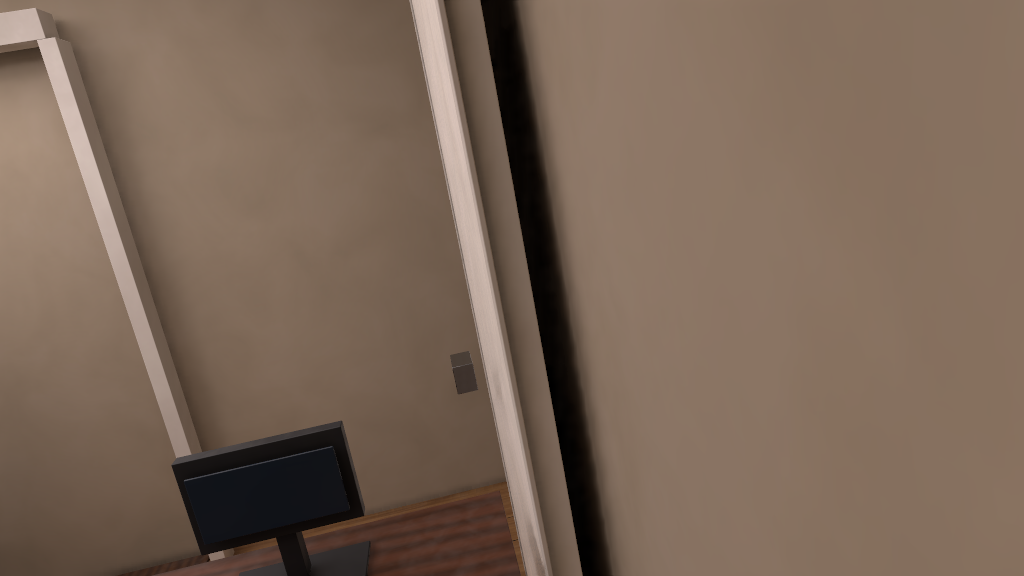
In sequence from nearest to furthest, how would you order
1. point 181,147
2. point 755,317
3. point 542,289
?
point 755,317 < point 542,289 < point 181,147

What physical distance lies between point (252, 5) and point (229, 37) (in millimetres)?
147

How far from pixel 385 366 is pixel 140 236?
1.084 m

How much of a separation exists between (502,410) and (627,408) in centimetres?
80.5

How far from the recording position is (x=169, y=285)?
2.535 meters

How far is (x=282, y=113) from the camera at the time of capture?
246.6 centimetres

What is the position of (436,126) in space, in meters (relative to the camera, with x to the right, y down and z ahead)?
(-0.226, -0.484, 1.905)

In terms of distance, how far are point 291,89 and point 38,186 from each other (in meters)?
1.009

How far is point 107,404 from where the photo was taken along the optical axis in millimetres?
2594

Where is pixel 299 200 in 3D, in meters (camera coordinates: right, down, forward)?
(-0.849, -0.350, 2.541)

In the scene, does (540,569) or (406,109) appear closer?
(540,569)

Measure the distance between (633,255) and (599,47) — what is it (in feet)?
0.697

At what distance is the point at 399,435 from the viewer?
2.807 m

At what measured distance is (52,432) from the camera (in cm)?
258.5

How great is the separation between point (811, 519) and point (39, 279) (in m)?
2.883

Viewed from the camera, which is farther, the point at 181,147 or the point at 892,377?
the point at 181,147

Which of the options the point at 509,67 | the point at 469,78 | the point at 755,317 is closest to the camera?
the point at 755,317

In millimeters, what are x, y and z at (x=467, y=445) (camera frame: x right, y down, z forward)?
(-200, 710, 2865)

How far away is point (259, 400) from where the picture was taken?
2.683 metres

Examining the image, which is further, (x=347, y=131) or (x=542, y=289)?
(x=347, y=131)

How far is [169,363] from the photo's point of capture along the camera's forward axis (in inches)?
99.28

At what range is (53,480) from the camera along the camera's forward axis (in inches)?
103.35

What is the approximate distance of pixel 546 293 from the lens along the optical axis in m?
1.290
